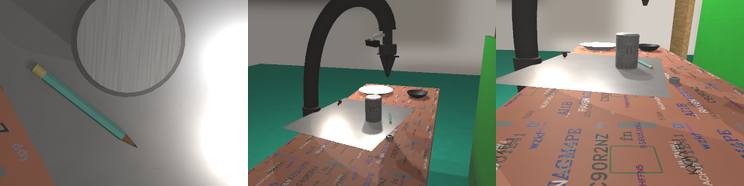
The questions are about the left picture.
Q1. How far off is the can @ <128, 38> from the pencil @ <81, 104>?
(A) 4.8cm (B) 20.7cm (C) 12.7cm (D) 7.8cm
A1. C

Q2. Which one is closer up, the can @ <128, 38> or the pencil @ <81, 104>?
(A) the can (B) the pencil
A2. A

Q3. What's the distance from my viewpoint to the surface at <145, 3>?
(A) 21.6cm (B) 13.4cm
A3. A

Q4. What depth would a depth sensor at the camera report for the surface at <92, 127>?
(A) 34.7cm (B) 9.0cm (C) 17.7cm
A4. A

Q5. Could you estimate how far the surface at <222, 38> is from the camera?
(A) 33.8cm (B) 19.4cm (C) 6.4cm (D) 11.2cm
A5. A

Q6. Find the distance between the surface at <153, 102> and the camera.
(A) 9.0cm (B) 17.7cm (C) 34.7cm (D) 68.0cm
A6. C

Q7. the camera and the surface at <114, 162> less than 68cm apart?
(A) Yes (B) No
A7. A

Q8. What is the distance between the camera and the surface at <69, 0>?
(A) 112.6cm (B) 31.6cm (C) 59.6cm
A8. B

